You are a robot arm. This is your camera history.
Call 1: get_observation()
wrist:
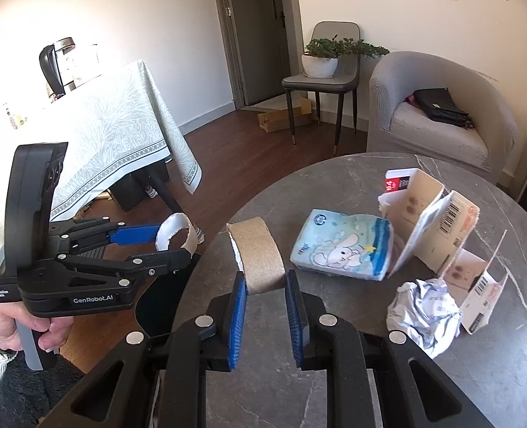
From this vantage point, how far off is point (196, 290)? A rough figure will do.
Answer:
18 centimetres
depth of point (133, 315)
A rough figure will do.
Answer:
70 centimetres
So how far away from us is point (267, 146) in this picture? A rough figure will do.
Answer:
149 centimetres
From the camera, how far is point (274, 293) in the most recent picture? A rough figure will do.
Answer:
17 centimetres
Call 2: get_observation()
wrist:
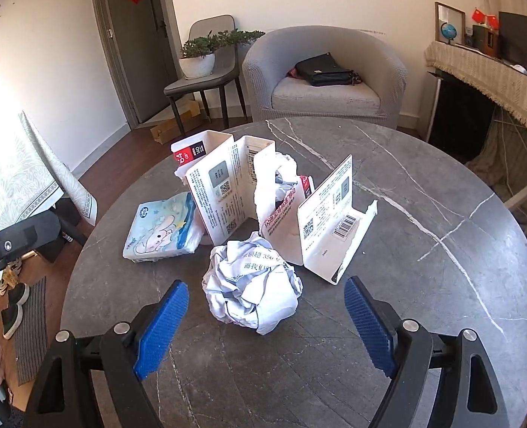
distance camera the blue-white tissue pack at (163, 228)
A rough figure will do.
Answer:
17 centimetres
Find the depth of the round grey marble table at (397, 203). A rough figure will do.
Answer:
19 centimetres
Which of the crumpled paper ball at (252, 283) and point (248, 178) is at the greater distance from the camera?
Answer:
Point (248, 178)
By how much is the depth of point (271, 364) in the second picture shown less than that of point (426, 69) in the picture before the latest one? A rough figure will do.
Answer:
75 centimetres
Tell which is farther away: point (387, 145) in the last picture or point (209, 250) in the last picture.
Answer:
Point (387, 145) in the last picture
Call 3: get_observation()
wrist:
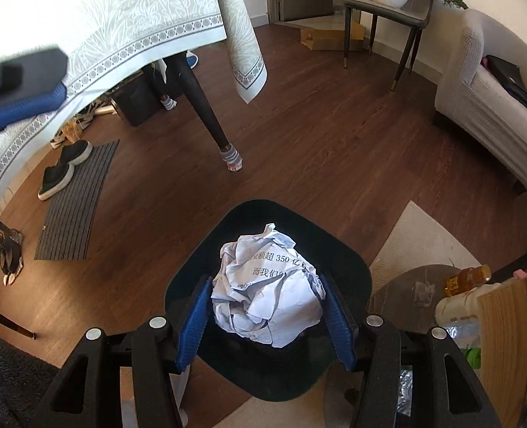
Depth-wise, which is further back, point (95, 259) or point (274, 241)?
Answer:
Point (95, 259)
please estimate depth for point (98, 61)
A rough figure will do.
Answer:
21 centimetres
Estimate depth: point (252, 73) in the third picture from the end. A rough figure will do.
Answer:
214 centimetres
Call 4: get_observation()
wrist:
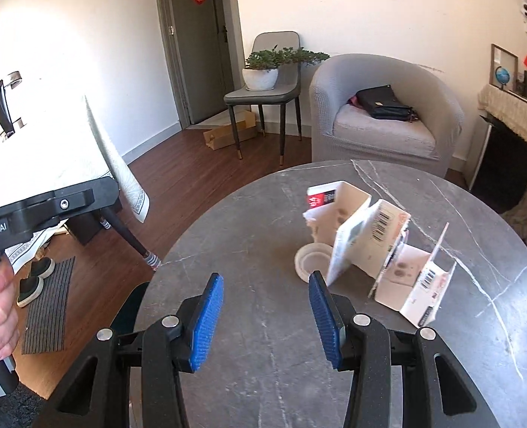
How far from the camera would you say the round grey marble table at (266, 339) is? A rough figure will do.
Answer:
16 centimetres
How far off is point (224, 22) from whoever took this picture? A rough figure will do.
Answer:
201 centimetres
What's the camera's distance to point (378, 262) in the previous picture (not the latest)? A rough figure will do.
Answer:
54 centimetres
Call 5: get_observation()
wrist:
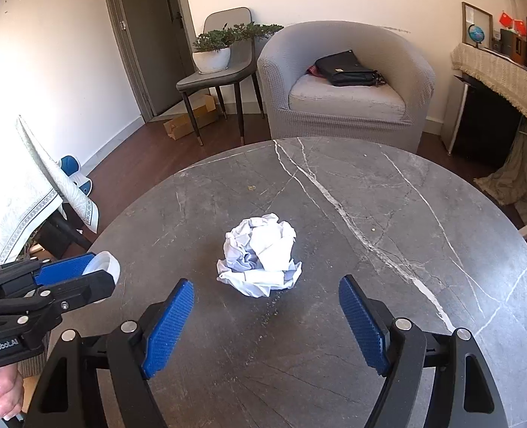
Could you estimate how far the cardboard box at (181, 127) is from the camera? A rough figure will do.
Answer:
150 centimetres
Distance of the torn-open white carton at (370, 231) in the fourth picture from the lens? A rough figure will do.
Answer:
17 centimetres
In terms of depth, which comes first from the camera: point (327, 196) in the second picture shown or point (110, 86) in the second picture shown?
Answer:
Point (327, 196) in the second picture shown
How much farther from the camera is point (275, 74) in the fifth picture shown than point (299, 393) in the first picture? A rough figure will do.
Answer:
65 centimetres
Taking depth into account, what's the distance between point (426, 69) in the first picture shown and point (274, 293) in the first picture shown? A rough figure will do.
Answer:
144 centimetres
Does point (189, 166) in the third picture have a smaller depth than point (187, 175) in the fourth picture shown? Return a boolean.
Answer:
True
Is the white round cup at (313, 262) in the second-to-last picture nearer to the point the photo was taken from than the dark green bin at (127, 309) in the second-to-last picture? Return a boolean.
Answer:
True
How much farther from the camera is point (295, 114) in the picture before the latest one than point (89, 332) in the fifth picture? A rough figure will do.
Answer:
147 centimetres
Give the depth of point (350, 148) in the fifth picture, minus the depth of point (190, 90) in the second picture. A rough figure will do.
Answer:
-87 centimetres
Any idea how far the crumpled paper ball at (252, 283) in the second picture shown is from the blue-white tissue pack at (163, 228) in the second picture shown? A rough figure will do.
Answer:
10 centimetres
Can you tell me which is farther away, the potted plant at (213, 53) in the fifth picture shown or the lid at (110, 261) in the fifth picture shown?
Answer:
The potted plant
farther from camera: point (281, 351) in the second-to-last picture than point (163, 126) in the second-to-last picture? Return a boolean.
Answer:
False
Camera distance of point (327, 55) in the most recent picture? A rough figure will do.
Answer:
101 centimetres
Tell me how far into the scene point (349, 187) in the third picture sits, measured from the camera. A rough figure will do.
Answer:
66 centimetres
